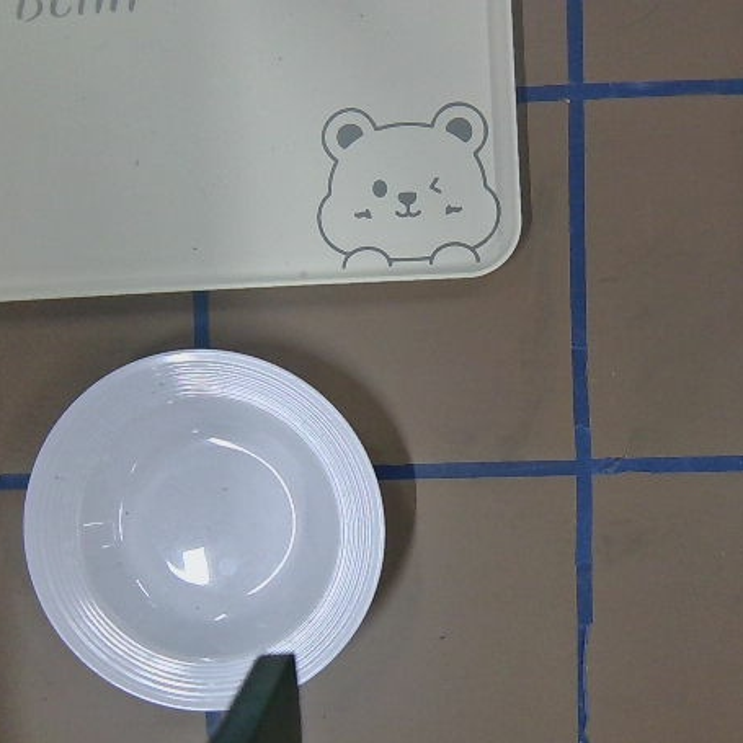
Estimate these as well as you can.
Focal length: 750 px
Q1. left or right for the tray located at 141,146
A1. left

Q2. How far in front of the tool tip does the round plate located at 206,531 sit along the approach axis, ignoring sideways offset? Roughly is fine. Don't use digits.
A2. thirty-two centimetres

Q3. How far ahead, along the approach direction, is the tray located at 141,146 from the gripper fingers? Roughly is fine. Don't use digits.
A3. thirty-four centimetres

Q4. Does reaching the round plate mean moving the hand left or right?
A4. left

